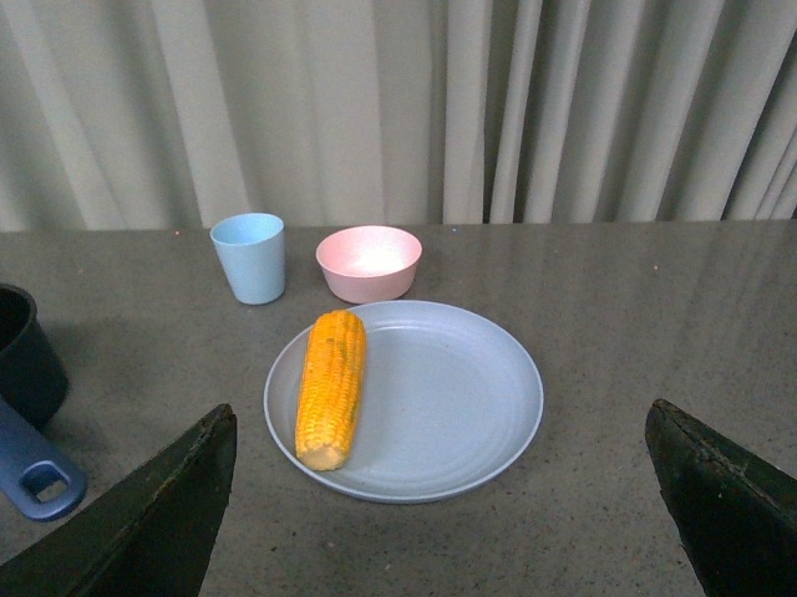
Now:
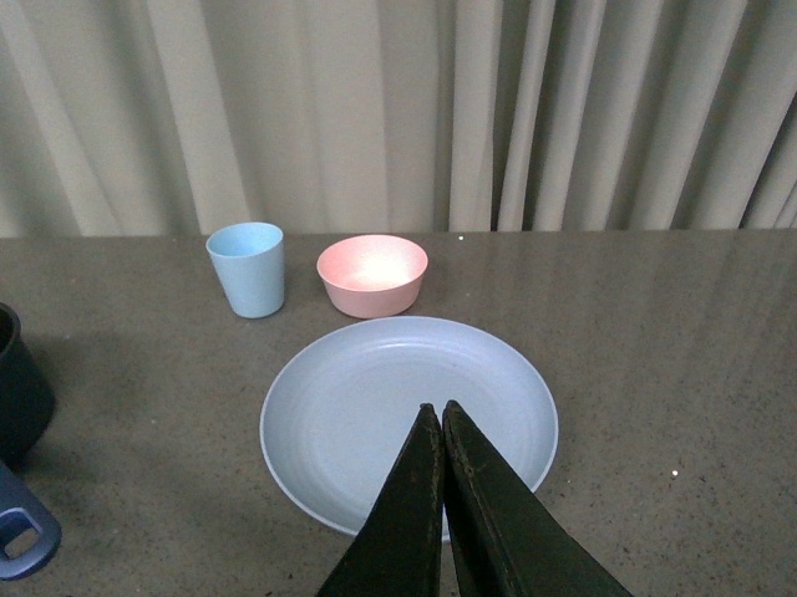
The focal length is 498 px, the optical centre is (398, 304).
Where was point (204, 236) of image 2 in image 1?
[206, 229]
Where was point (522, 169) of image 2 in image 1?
[512, 164]
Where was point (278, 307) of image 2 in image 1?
[279, 294]
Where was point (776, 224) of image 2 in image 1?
[757, 215]
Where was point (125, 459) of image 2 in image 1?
[136, 432]
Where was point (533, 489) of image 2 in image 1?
[519, 452]
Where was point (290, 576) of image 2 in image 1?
[294, 533]
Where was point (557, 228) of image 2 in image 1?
[547, 220]
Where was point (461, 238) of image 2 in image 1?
[454, 229]
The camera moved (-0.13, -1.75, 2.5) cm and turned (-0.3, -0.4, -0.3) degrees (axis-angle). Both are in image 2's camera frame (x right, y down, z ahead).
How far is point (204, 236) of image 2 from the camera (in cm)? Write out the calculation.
Match in image 1: (206, 229)
Lens distortion: small
Corrected for the turn = (206, 229) rotated by (0.3, 0.4, 0.3) degrees = (210, 226)
Parallax in y = 226 − 236 = -10 px
Pixels from centre = 226 − 304 = -78 px
Depth = (focal length × move down − pixels from centre × move ahead) ÷ parallax = (498 × (-1.75) − (-78) × 2.5) ÷ (-10) = (-871.5 − (-195)) ÷ (-10) = -676.5 ÷ (-10) = 67.7 cm
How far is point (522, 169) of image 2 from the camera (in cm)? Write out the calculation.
Match in image 1: (512, 164)
Lens distortion: small
Corrected for the turn = (512, 164) rotated by (0.3, 0.4, 0.3) degrees = (517, 162)
Parallax in y = 162 − 169 = -7 px, too small to triangulate
Depth ≈ 64.2 cm
